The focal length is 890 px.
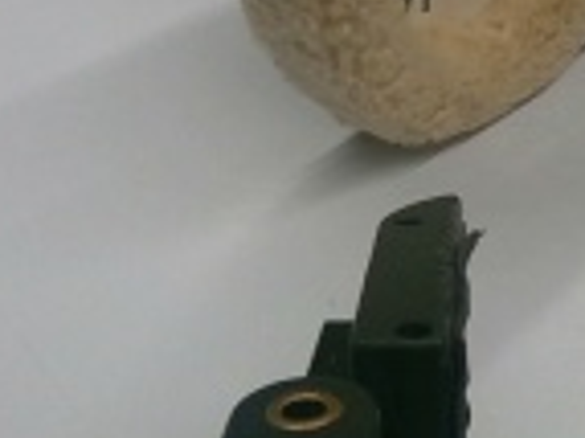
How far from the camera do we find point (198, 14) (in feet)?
0.887

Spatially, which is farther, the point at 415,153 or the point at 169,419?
the point at 415,153

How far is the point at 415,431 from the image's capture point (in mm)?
80

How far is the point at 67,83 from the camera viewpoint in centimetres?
24.9

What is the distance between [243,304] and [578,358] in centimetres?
7.4

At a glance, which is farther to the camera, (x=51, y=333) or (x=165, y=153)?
(x=165, y=153)

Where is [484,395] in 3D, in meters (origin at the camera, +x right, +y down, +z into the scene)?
(0.040, 0.037, 0.180)

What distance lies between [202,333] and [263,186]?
4.5 cm

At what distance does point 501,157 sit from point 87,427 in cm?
12.0

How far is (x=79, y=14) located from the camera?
0.269 m

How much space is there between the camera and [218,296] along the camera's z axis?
200mm

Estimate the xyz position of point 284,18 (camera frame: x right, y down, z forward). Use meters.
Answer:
(0.000, -0.039, 0.185)

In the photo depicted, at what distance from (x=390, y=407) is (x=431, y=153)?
157mm

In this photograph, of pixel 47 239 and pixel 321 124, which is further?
pixel 321 124

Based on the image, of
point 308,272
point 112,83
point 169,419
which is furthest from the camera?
point 112,83

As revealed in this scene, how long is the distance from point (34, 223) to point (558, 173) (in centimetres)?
12.6

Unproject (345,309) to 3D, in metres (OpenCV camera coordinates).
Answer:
(0.012, 0.020, 0.197)

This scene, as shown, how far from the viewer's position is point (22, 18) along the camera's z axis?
0.878 feet

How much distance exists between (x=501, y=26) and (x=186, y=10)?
0.309 feet

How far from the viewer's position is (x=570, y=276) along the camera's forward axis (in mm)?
202

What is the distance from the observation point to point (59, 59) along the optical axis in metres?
0.256

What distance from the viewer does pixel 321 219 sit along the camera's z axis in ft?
0.706

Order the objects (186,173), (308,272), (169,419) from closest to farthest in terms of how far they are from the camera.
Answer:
(169,419) < (308,272) < (186,173)
